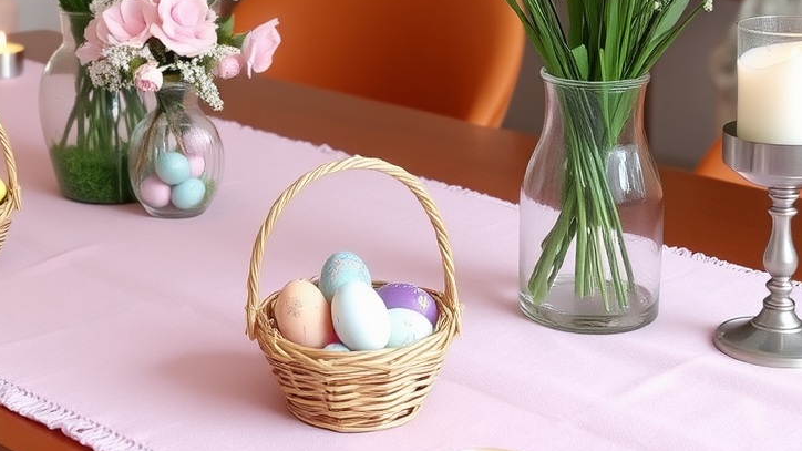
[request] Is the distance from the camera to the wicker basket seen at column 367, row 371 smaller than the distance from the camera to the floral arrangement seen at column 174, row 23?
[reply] Yes.
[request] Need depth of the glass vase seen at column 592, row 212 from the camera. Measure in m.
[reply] About 2.0 m.
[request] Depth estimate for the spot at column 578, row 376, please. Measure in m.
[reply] About 1.9 m.
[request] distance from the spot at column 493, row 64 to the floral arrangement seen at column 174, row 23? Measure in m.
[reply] About 1.0 m.
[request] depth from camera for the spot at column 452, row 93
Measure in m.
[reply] About 3.2 m.
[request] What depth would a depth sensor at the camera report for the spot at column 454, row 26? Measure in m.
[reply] About 3.2 m.
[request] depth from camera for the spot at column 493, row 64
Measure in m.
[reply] About 3.1 m.
